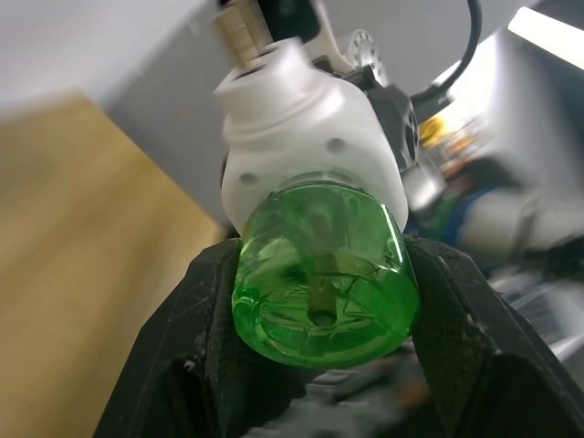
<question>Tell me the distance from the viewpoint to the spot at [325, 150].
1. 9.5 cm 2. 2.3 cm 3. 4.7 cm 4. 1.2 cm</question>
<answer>1</answer>
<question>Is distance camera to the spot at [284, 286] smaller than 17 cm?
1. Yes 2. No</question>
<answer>1</answer>
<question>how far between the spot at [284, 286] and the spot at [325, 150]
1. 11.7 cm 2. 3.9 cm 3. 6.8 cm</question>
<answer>2</answer>
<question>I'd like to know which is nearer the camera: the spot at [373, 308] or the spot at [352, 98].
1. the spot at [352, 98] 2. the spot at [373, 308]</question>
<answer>2</answer>
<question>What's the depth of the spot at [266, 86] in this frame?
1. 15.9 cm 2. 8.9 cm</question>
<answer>2</answer>
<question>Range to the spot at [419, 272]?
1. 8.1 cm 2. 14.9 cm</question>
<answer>1</answer>
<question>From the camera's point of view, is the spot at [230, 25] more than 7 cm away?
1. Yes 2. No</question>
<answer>1</answer>
